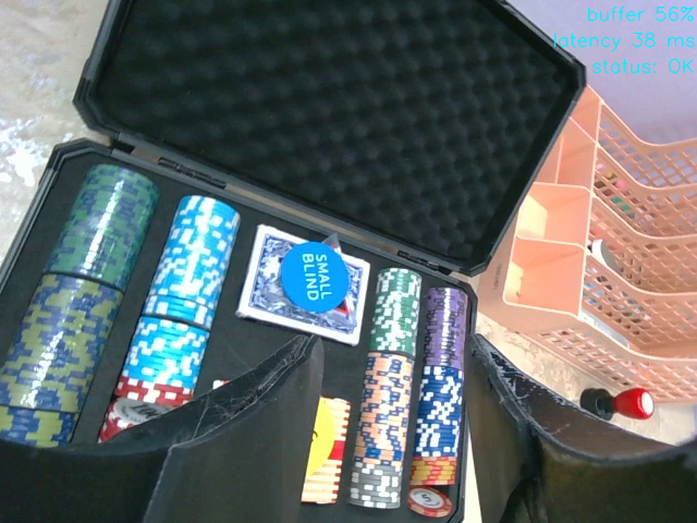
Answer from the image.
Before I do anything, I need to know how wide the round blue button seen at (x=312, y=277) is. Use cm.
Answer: 4.9 centimeters
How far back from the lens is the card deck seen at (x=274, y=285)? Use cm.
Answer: 31.2 centimeters
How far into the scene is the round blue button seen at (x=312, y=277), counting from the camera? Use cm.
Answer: 31.8 centimeters
